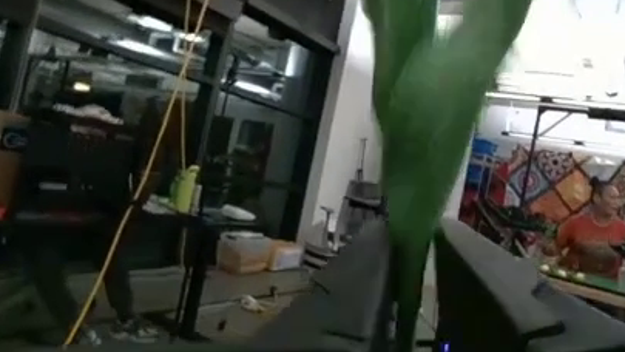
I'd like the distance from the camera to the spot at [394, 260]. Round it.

about 0.1 m

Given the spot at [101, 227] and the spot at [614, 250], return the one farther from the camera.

the spot at [614, 250]

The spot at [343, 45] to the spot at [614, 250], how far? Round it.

about 3.4 m

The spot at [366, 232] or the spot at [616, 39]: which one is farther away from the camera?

the spot at [616, 39]

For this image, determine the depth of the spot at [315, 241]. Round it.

about 5.3 m

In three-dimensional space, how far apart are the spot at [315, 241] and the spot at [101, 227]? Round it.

about 3.3 m

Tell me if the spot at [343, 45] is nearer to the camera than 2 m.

nope

